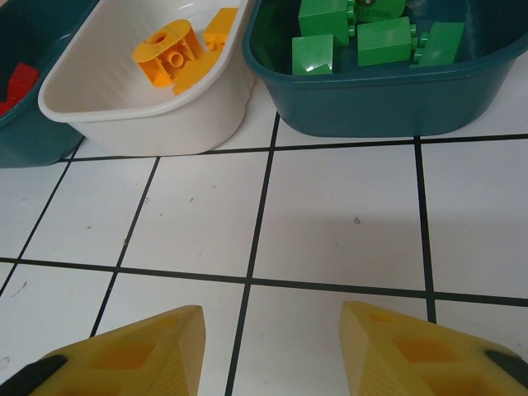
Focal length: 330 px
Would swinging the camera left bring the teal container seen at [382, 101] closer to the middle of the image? No.
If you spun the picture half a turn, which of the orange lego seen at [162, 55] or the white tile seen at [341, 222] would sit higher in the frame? The white tile.
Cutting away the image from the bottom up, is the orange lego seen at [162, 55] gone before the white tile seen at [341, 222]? No.
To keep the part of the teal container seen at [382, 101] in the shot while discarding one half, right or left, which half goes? Left.
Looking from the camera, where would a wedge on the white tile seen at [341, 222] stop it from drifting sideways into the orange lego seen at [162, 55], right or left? Left.
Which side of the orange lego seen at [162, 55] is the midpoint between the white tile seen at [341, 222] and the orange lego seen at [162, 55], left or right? Right.
